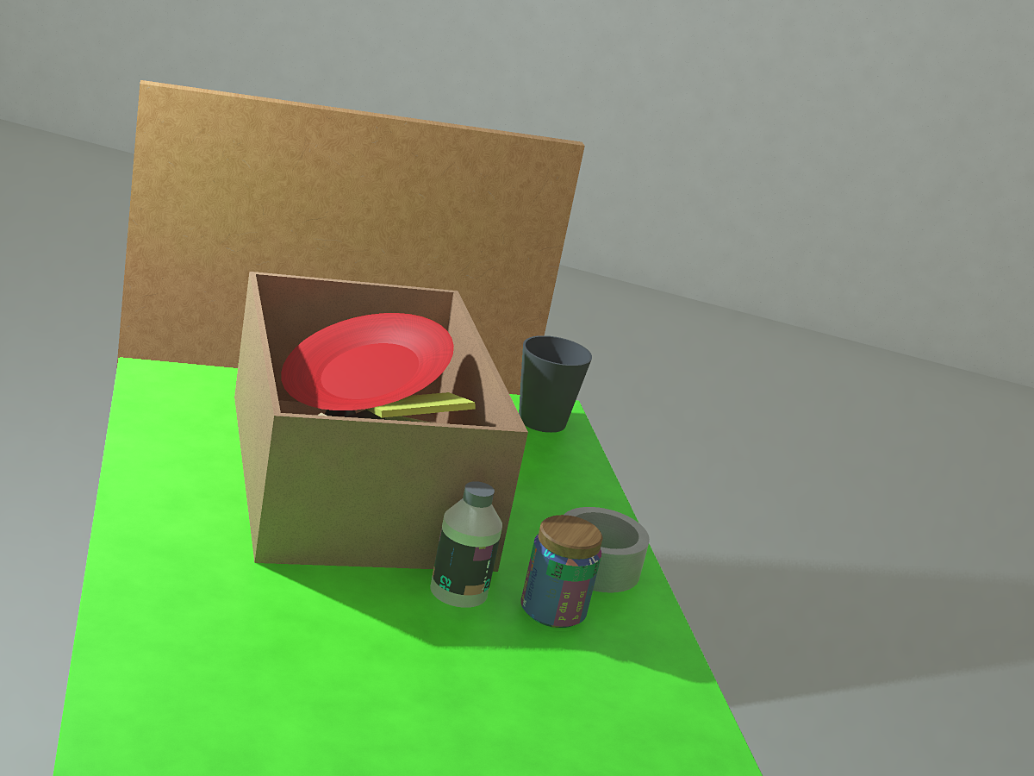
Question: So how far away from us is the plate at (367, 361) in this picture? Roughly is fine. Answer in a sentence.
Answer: It's about 1.7 m away.

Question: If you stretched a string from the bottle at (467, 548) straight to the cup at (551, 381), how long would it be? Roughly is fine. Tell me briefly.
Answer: About 0.4 m, straight-line.

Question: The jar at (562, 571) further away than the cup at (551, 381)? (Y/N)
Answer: N

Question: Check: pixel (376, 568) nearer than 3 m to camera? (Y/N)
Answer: Y

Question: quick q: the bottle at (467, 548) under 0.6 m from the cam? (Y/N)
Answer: N

